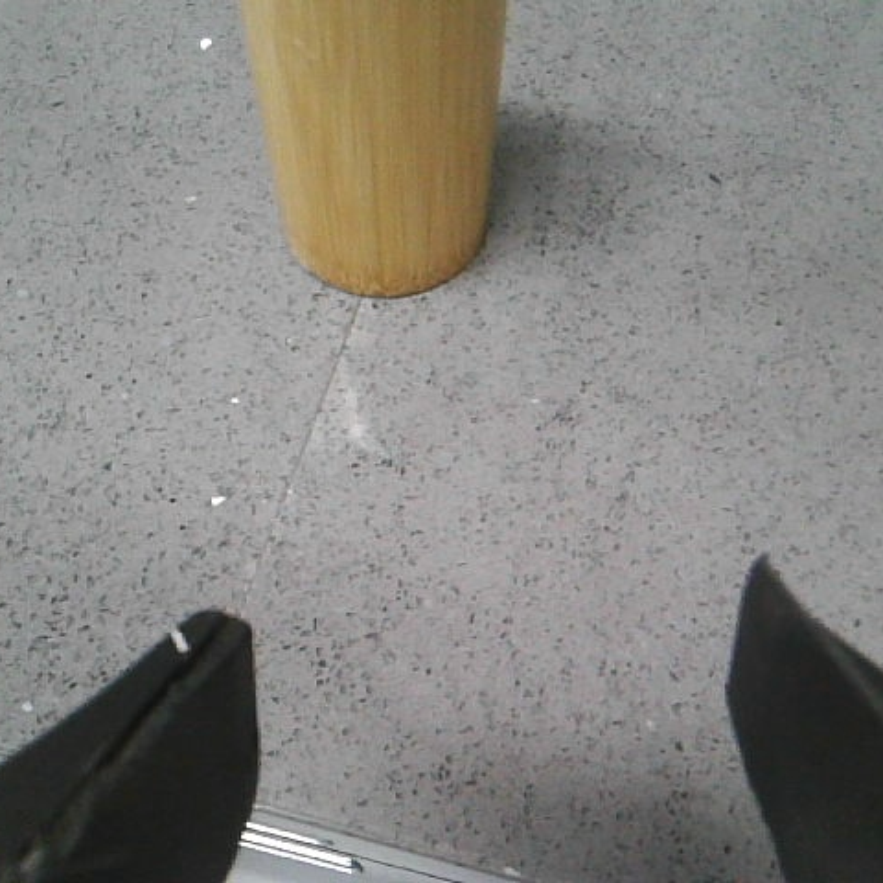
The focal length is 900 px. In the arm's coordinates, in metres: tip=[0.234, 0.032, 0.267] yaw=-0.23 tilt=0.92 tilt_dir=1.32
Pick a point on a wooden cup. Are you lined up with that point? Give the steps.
Wooden cup: at (374, 138)
Going straight down, the gripper lands at: (481, 842)
Gap right in the picture ≈ -0.030 m
Gap up in the picture ≈ 0.184 m
Picture right, in the arm's axes = (cos(yaw), sin(yaw)) = (cos(-0.23), sin(-0.23)) = (0.974, -0.228)
Picture up, in the arm's axes = (-sin(yaw), cos(yaw)) = (0.228, 0.974)
Move = gap right · picture right + gap up · picture up = -0.030 · (0.974, -0.228) + 0.184 · (0.228, 0.974) = (0.013, 0.186) m
New position = tip + move = (0.234, 0.032) + (0.013, 0.186) = (0.247, 0.218) m
Distance to move = √(0.013² + 0.186²) = 0.186 m
Lined up (within 0.02 m)? 0.186 ≥ 0.02, so no
